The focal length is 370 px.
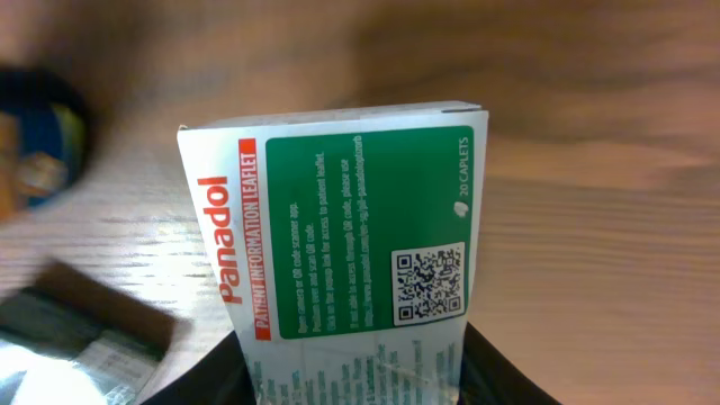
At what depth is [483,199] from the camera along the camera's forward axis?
154mm

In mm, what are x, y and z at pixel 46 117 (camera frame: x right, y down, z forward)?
(-102, -27, 119)

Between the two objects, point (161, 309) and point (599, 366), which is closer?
point (161, 309)

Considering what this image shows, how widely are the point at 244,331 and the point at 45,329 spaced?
124 mm

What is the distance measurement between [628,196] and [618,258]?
29 millimetres

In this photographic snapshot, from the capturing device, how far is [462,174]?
6.1 cm

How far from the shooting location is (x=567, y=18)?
13.9cm

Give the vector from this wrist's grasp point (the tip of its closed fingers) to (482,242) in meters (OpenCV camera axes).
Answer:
(0.055, -0.017, 0.064)

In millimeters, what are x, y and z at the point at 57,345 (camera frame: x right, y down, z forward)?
(-110, 53, 133)

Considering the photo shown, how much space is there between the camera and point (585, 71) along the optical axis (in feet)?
0.472

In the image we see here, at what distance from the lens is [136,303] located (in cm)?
15.5

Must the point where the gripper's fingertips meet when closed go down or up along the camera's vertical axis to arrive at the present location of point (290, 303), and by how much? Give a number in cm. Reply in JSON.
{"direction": "up", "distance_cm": 1.7}

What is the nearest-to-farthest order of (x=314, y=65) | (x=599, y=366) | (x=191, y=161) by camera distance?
(x=191, y=161), (x=314, y=65), (x=599, y=366)

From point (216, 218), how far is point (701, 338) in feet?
0.768

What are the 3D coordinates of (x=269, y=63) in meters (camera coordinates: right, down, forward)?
(-0.033, -0.051, 0.136)

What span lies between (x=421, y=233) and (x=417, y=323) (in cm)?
1.7

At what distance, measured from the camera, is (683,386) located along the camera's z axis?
18.4 centimetres

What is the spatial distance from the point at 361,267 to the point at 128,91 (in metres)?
0.124

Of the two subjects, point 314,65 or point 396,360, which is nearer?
point 396,360

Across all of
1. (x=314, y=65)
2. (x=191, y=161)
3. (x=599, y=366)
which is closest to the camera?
(x=191, y=161)

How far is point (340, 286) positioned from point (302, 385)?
2.1 cm

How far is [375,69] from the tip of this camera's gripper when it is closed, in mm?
96

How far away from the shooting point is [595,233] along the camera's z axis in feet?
0.528

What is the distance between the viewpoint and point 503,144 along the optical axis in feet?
0.488

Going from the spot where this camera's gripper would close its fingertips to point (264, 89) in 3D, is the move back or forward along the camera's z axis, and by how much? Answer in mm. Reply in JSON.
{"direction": "forward", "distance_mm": 43}

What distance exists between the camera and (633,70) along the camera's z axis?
5.71 inches
